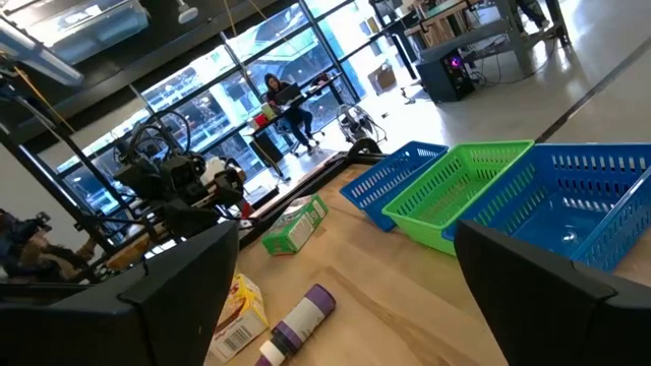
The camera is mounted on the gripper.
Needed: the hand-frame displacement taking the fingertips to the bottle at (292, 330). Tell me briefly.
You'd move 0.045 m left, 0.219 m down and 0.181 m forward.
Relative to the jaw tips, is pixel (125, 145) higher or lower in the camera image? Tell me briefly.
Pixel (125, 145) is higher in the camera image.
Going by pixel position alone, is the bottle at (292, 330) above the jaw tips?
No.
